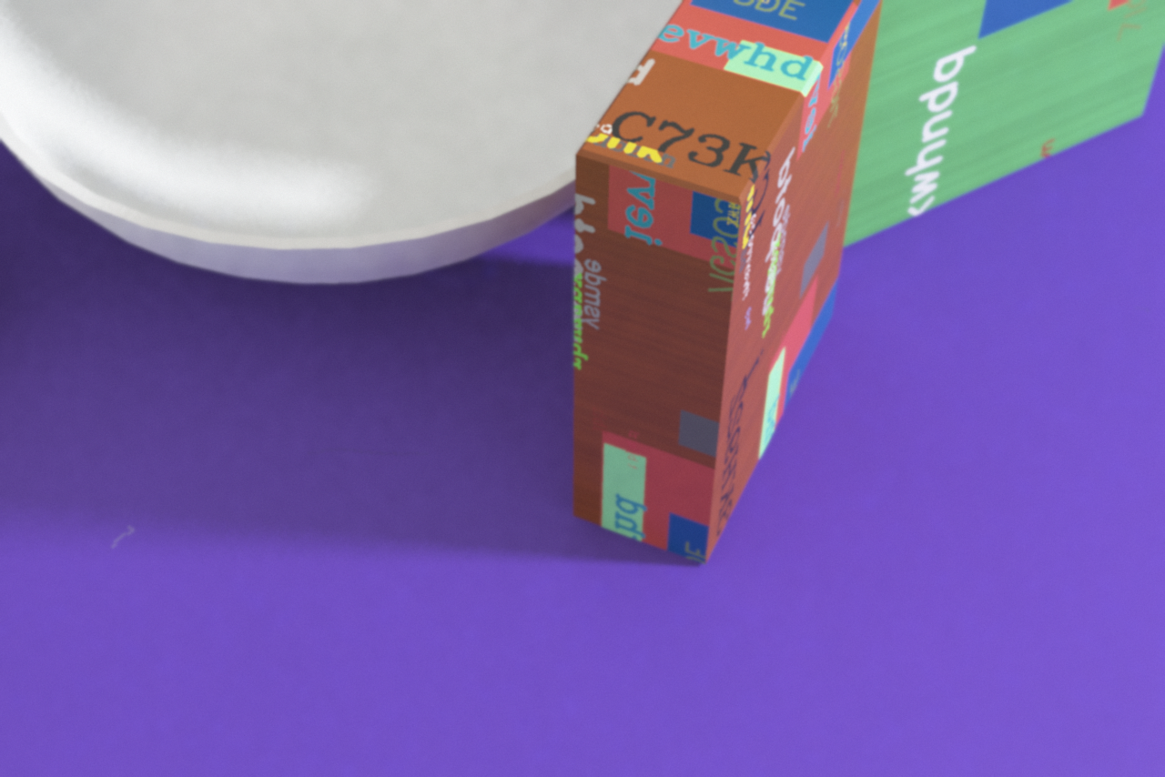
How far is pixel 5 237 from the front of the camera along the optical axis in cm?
40.9

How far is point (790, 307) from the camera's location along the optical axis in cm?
34.4

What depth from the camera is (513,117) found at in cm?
43.0

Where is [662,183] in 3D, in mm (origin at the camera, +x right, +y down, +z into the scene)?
(12, -32, 283)

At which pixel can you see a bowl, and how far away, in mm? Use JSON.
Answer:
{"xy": [315, 122], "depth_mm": 429}

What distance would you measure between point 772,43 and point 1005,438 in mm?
110

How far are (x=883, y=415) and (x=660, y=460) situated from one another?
6.5 cm

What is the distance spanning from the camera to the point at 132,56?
43.3cm

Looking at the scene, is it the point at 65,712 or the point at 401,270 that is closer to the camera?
the point at 65,712

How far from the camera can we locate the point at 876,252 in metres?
0.408

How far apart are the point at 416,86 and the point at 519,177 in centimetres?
4.2

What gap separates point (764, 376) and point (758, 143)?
0.217 feet

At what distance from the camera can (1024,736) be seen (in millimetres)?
326

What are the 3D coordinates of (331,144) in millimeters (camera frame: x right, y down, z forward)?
(-58, -57, 424)

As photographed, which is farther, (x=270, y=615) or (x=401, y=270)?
(x=401, y=270)

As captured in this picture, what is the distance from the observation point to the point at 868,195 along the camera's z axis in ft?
1.309

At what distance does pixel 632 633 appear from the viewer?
1.114 ft

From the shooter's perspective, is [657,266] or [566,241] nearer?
[657,266]
